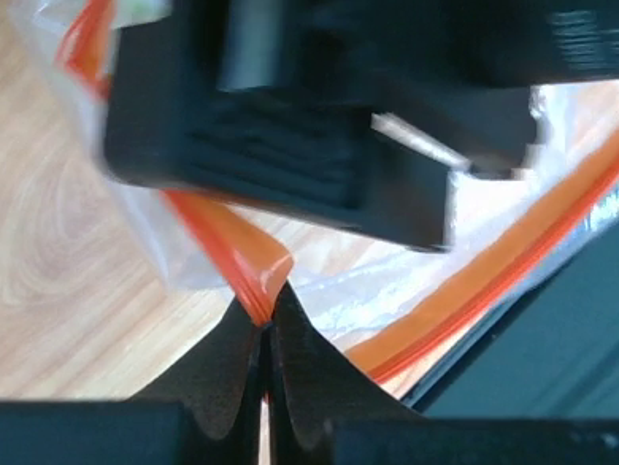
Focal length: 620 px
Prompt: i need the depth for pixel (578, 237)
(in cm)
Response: 30.9 centimeters.

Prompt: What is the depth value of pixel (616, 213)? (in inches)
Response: 12.2 inches.

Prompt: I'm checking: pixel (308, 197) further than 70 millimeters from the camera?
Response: Yes.

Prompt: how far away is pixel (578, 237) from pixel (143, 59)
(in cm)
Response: 27.5 centimeters.

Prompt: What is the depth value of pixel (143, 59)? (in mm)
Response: 83 millimeters.

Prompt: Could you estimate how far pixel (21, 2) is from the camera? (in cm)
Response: 24.0 centimeters.

